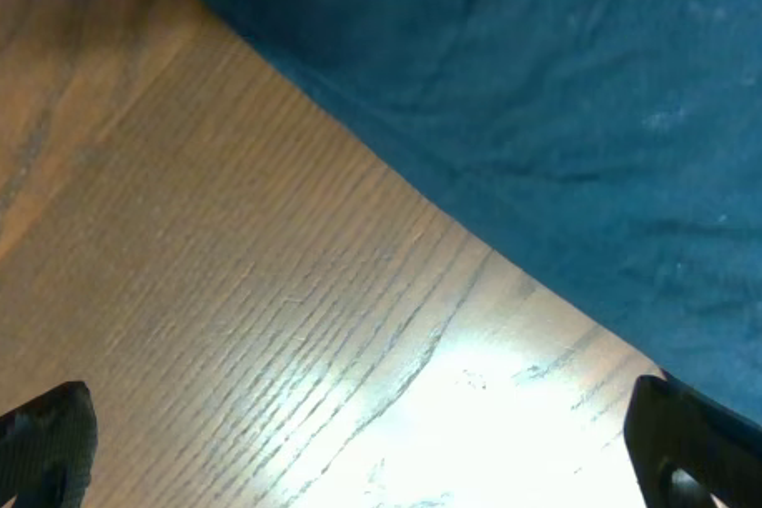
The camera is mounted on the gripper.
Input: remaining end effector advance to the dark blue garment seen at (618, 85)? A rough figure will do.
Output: Approx. 14 cm.
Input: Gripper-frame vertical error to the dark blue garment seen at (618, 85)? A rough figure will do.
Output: Go 3 cm up.
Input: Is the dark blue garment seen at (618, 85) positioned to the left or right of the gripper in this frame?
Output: Should be right.
